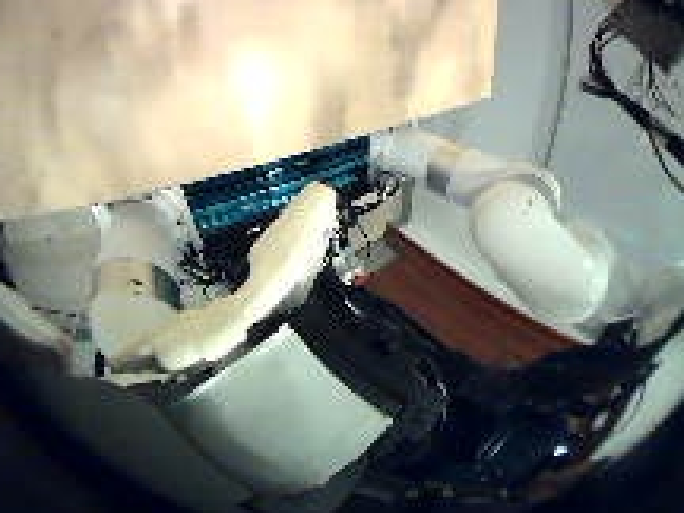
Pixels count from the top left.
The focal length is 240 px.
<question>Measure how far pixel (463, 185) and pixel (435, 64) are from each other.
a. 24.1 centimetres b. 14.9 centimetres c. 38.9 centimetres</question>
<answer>a</answer>
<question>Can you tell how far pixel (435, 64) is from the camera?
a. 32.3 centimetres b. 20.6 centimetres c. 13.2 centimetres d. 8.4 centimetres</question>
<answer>a</answer>
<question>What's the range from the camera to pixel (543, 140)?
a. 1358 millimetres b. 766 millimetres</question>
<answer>b</answer>
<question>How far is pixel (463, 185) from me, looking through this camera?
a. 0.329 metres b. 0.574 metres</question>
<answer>a</answer>
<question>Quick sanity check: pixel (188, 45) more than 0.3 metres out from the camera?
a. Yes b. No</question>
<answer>b</answer>
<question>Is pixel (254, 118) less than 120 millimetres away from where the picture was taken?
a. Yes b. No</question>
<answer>b</answer>
